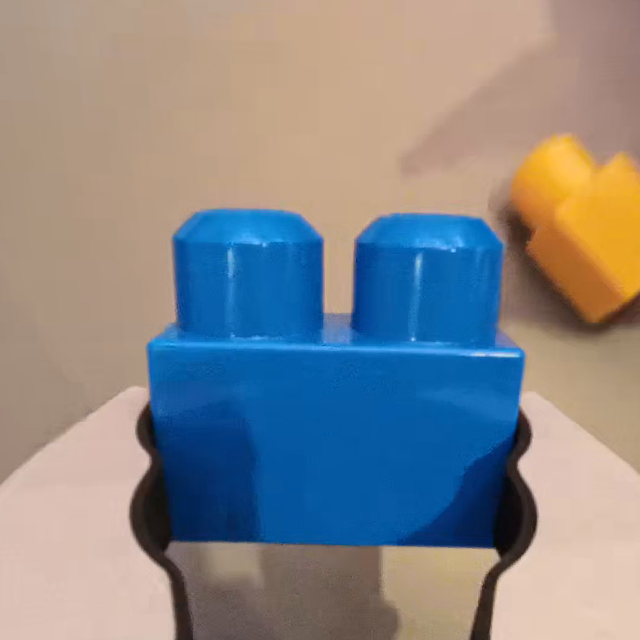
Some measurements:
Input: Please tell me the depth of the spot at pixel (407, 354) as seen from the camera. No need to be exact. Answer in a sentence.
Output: I'd estimate 11 cm.
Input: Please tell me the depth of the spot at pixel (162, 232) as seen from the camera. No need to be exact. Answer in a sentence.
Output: I'd estimate 25 cm.
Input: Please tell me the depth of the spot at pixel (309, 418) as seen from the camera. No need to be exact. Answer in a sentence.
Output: I'd estimate 11 cm.
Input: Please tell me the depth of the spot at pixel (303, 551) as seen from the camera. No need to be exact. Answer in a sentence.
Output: I'd estimate 22 cm.
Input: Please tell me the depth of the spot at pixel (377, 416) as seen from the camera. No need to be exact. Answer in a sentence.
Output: I'd estimate 11 cm.
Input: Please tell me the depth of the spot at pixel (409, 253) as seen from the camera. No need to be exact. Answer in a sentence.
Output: I'd estimate 11 cm.
